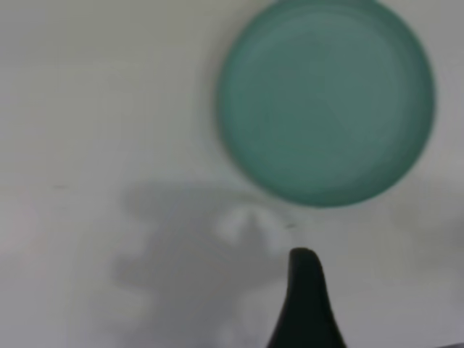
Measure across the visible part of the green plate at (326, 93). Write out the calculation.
Real size ≈ 21.1 cm
Edges: (217, 103), (434, 103)
Apparent size = 434 − 217 = 217 px
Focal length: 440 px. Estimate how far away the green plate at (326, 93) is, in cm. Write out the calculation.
Distance = focal length × real size / apparent size = 440 × 21.1 / 217 = 42.8 cm
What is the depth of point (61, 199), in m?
0.409
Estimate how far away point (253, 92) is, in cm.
42.7
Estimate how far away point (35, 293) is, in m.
0.401
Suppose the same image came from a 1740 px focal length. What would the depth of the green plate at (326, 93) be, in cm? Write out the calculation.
Distance = focal length × real size / apparent size = 1740 × 21.1 / 217 = 169.2 cm
